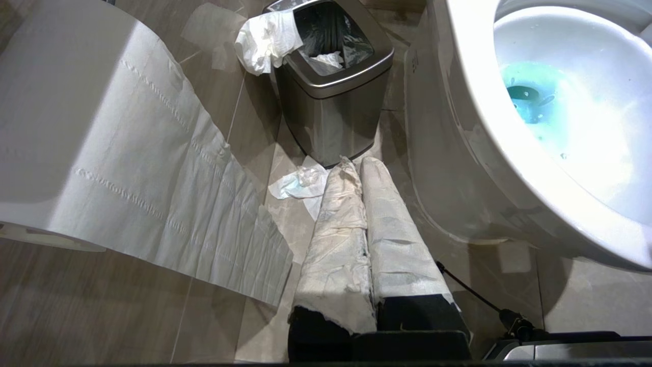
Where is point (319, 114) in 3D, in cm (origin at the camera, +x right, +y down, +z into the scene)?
(-1.6, -13.2, 61.3)

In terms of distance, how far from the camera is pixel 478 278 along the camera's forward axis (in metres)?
0.75

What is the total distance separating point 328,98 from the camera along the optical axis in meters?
0.57

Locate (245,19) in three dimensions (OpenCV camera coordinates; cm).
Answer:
(-13.8, -27.8, 55.1)

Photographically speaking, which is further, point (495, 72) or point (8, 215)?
point (495, 72)

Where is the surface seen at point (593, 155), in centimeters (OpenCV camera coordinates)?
(40.6, -4.6, 50.7)

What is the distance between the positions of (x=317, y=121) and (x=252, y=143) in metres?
0.14

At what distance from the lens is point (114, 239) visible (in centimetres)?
15.9

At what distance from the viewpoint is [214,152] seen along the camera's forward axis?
0.795 feet

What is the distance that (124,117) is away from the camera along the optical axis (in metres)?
0.16

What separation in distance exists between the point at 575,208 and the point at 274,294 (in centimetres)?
45.2

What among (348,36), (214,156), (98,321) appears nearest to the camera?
(214,156)

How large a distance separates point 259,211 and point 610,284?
2.745ft

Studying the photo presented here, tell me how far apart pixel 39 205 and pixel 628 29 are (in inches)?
28.57

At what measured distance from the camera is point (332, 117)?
0.63 meters

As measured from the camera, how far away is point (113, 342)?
30.2 centimetres

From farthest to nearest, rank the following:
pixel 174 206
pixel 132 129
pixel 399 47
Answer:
pixel 399 47 > pixel 174 206 > pixel 132 129

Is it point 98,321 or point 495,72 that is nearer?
point 98,321

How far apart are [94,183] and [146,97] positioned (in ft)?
0.16

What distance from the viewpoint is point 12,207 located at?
128mm

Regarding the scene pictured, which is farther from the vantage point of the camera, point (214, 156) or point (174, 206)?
point (214, 156)

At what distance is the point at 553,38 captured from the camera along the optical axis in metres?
0.54

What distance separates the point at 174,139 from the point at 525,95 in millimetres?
634
